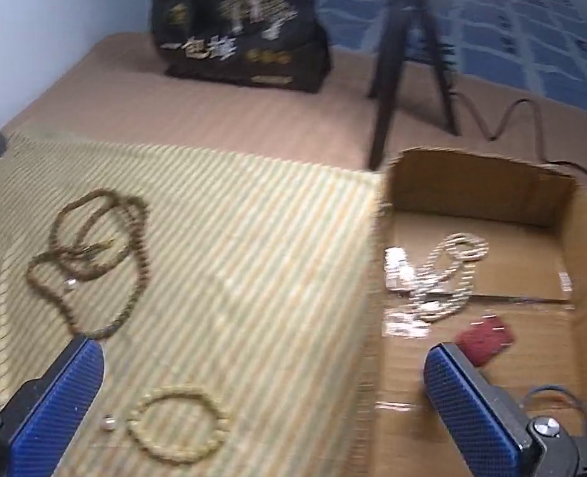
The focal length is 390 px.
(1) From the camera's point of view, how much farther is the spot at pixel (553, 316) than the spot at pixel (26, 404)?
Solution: 180 mm
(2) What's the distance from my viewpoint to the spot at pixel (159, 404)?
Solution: 229 mm
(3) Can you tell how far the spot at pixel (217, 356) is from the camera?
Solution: 250 mm
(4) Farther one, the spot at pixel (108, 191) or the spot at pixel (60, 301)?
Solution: The spot at pixel (108, 191)
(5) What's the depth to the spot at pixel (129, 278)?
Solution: 293 mm
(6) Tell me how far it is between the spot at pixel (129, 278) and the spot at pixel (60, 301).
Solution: 65 mm
